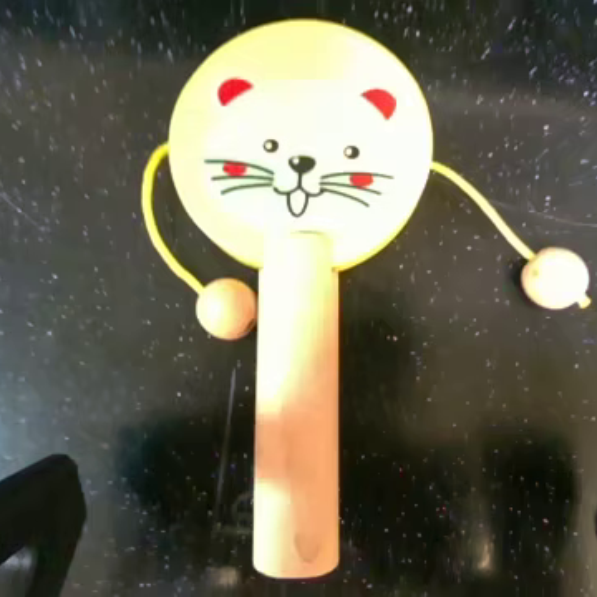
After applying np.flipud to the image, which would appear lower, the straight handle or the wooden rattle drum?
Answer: the wooden rattle drum
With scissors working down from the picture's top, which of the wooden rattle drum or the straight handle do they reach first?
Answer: the wooden rattle drum
